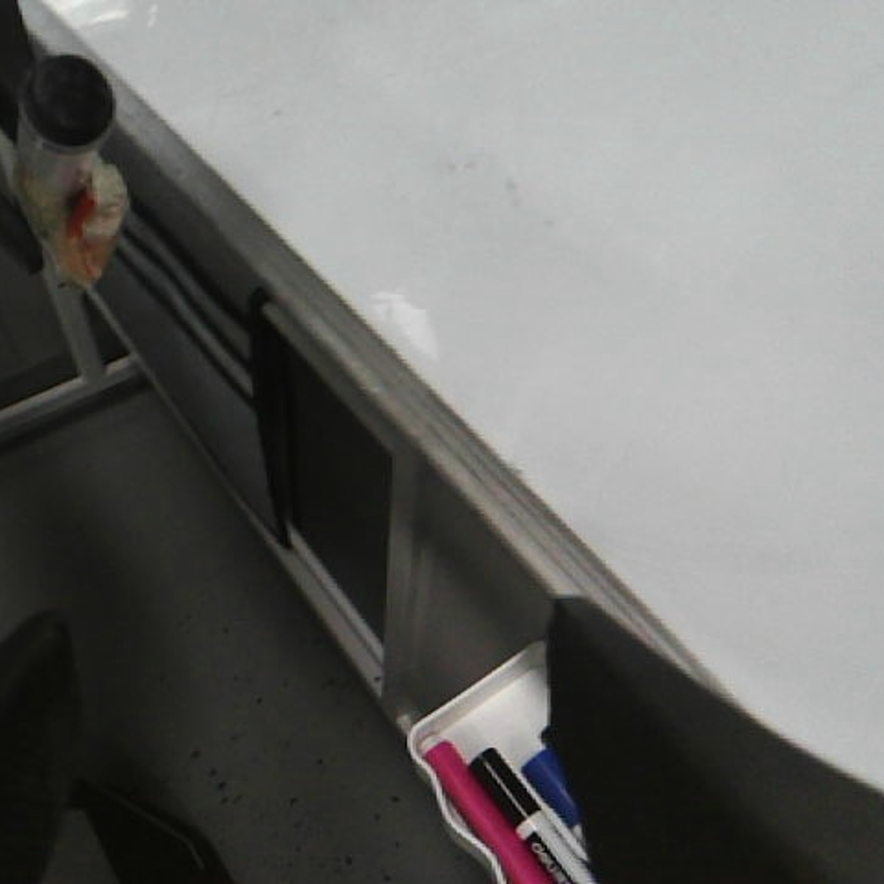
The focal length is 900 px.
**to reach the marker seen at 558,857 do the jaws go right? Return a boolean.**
True

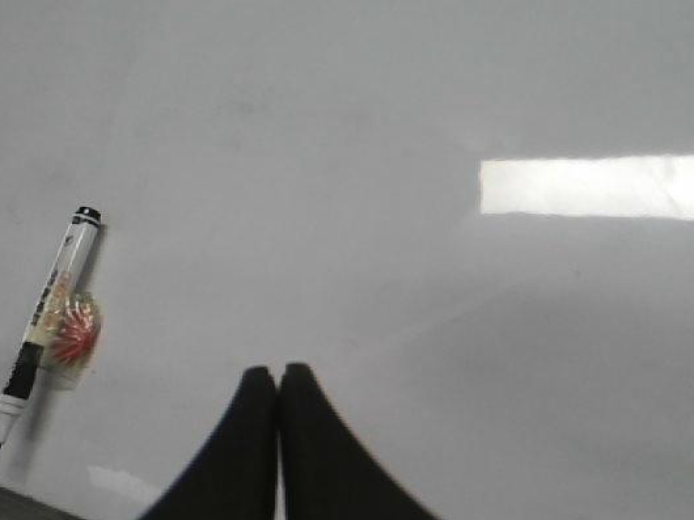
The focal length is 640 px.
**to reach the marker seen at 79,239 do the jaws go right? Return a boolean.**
False

